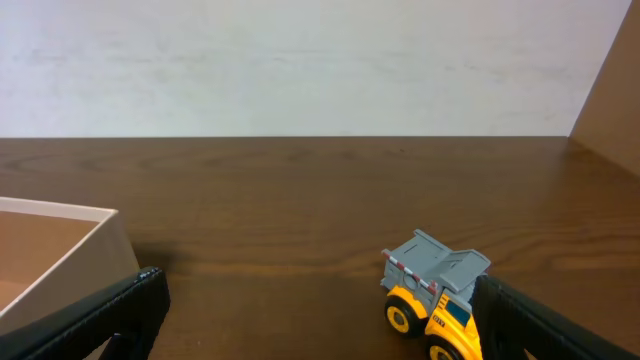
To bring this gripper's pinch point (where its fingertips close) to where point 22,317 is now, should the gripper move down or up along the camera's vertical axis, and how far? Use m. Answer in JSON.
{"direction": "down", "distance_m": 0.041}

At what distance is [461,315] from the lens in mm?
220

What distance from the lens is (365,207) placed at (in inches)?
16.66

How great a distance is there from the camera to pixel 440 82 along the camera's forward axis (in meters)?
0.578

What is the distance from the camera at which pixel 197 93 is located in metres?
0.565

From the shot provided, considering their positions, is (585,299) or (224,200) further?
(224,200)

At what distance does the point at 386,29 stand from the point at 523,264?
39.9 cm

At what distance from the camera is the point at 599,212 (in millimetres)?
421

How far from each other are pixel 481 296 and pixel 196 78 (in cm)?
56.3

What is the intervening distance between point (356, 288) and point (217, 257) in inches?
5.78

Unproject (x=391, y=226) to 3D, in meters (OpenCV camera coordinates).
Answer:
(0.089, 0.057, 0.389)

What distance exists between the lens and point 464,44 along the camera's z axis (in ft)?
1.796

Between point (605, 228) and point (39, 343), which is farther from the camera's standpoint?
point (605, 228)

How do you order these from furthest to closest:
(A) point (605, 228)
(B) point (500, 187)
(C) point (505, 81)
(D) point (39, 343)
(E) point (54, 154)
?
(C) point (505, 81)
(E) point (54, 154)
(B) point (500, 187)
(A) point (605, 228)
(D) point (39, 343)

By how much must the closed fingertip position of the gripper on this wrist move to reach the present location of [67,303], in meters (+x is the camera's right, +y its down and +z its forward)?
(-0.159, 0.045, 0.110)

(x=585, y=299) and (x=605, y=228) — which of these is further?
(x=605, y=228)

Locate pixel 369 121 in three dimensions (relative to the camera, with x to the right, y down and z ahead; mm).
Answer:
(98, -107, 608)

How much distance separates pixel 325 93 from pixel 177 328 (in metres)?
0.434

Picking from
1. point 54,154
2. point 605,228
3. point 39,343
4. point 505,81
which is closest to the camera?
point 39,343

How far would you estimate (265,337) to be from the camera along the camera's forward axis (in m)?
0.263

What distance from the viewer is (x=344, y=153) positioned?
55.7cm

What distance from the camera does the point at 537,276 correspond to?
32.3 centimetres

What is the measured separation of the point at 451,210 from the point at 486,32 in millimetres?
330

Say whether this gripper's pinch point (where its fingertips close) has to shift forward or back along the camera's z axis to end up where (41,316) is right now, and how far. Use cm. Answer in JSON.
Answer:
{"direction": "forward", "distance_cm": 9.2}

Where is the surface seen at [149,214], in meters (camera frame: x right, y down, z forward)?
(-0.207, 0.044, 0.400)

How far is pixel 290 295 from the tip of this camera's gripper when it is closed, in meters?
0.220

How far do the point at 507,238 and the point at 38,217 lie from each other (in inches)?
18.33
